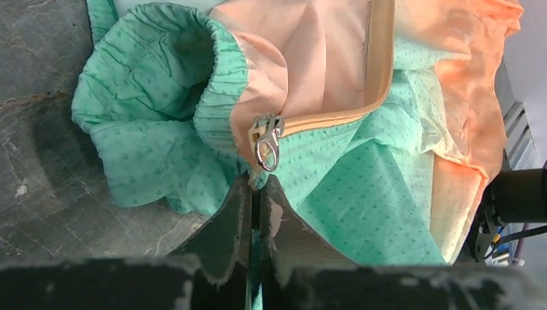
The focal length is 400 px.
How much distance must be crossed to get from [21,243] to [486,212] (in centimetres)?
45.8

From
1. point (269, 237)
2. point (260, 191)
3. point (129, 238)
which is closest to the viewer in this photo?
point (269, 237)

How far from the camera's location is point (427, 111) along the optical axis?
35.7cm

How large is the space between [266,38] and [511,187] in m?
0.381

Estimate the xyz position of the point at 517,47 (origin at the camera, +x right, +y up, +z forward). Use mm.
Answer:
(415, 183, 683)

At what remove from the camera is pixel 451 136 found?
0.376 metres

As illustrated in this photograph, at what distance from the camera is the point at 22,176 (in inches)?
5.81

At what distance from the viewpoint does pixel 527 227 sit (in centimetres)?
50.8

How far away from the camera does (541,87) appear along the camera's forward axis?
68.9cm

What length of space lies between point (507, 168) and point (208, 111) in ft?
1.758

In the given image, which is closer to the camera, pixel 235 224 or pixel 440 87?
pixel 235 224

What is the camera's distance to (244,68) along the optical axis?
6.19 inches

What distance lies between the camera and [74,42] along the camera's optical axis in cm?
16.6

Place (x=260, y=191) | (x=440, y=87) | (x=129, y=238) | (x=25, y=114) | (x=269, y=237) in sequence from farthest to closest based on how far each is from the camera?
(x=440, y=87), (x=129, y=238), (x=25, y=114), (x=260, y=191), (x=269, y=237)

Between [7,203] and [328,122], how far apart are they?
13.4 centimetres

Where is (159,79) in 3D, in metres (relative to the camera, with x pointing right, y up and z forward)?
(-0.051, 0.034, 0.177)

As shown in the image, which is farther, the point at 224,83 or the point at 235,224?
the point at 224,83

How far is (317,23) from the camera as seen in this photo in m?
0.240

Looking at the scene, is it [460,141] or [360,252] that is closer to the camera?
[360,252]

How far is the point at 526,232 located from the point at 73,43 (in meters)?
0.546

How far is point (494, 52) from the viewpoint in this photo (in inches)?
21.84

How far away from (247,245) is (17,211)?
4.12 inches

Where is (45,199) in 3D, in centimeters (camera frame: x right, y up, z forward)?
(-8.8, -1.7, 15.2)
